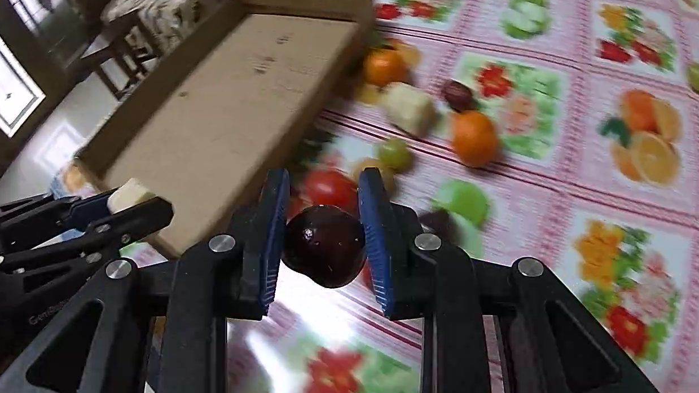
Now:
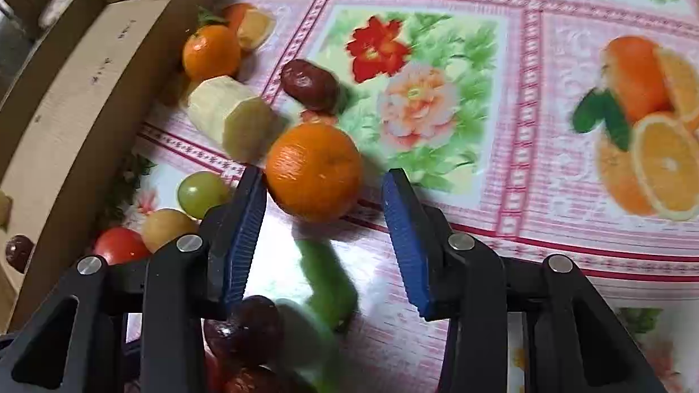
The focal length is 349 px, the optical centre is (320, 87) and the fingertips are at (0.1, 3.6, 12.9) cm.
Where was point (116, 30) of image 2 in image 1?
[271, 37]
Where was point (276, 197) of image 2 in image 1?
[455, 147]
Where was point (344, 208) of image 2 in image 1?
[485, 161]
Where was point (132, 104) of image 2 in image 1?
[323, 93]
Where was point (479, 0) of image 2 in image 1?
[551, 60]
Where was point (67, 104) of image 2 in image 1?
[225, 86]
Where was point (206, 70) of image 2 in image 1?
[387, 78]
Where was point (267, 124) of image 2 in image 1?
[431, 115]
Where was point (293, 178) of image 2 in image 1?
[469, 138]
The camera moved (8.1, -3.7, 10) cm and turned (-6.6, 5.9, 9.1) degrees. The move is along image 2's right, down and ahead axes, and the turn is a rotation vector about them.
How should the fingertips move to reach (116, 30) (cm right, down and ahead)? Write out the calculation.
Same point in image 1: (271, 37)
Lens distortion: too large to triangulate
Depth by eye ≈ 28.2 cm
Right of the camera ≈ -19.1 cm
Down from the camera ≈ -5.3 cm
From the fingertips = (right, down, depth) - fingertips = (-19.1, -5.3, 28.2) - (0.1, 3.6, 12.9) = (-19.2, -8.9, 15.3) cm
Between the fingers? no
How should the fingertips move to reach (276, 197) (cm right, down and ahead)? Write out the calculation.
Same point in image 1: (455, 147)
Lens distortion: too large to triangulate
Depth by eye ≈ 11.6 cm
Right of the camera ≈ -1.6 cm
Down from the camera ≈ 3.8 cm
From the fingertips = (right, down, depth) - fingertips = (-1.6, 3.8, 11.6) - (0.1, 3.6, 12.9) = (-1.7, 0.2, -1.3) cm
Between the fingers? yes
